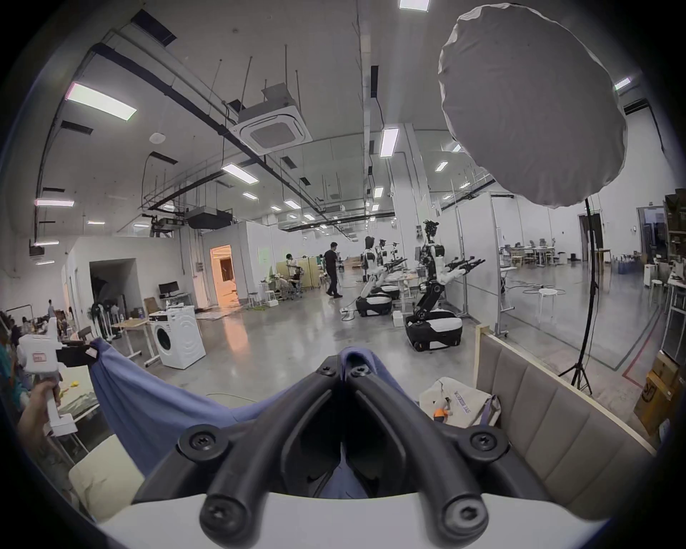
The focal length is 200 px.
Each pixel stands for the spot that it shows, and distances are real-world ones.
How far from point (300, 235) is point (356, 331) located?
485.8 cm

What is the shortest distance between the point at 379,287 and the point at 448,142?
17.795ft

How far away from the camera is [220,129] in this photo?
7.585ft

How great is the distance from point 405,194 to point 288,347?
492.0 centimetres

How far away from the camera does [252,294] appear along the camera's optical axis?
6230mm

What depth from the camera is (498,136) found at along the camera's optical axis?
0.520m

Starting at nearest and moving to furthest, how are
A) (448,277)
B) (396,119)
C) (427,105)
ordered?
(448,277)
(427,105)
(396,119)

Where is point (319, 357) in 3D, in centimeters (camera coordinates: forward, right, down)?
(255.0, -30.5, 110.2)

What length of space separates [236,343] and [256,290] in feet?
10.608

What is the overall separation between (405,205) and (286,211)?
4431 millimetres

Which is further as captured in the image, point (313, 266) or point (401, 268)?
point (313, 266)

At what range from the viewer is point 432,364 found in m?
1.918

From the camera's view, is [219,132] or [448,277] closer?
[448,277]

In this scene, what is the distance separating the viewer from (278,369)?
2.332 meters

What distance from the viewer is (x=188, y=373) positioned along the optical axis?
2.102m

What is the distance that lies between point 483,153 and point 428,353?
2157mm

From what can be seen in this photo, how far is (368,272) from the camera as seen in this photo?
392.5 centimetres

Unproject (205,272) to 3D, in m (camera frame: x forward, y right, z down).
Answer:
(6.577, -5.196, -0.107)

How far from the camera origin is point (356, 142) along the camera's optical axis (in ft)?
17.893

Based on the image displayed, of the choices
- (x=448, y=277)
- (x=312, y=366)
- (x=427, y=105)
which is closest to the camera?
(x=448, y=277)

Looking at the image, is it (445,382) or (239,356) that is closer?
(445,382)

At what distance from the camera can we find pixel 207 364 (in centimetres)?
241.0

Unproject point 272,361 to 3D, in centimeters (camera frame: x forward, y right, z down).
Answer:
(254.4, -96.9, 119.5)
